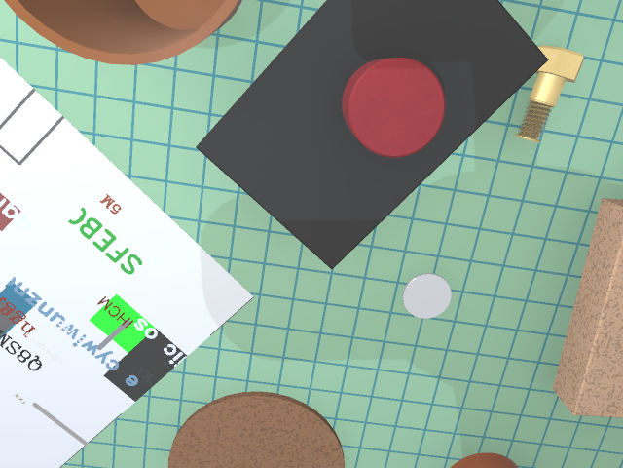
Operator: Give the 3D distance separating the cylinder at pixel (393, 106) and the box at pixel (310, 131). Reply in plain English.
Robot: The estimated distance from the box at pixel (310, 131) to the cylinder at pixel (393, 106) is 38 millimetres.
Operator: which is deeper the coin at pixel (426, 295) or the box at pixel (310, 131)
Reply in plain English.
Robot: Comparing how far the coin at pixel (426, 295) and the box at pixel (310, 131) are from the camera, the farther is the coin.
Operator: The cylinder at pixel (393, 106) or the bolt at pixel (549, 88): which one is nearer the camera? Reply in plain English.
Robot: Looking at the cylinder at pixel (393, 106) and the bolt at pixel (549, 88), the camera sits closer to the cylinder.
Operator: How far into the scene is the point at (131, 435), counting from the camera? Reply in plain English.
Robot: The point at (131, 435) is at a depth of 294 millimetres.
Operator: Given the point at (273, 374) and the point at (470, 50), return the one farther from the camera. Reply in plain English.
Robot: As for the point at (273, 374) and the point at (470, 50), the farther away is the point at (273, 374).
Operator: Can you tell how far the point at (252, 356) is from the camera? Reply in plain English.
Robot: The z-distance from the camera to the point at (252, 356) is 280 millimetres.
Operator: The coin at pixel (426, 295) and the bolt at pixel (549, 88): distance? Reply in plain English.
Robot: The coin at pixel (426, 295) and the bolt at pixel (549, 88) sit about 113 millimetres from each other.
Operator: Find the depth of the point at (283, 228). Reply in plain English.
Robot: The range from the camera to the point at (283, 228) is 259 millimetres.
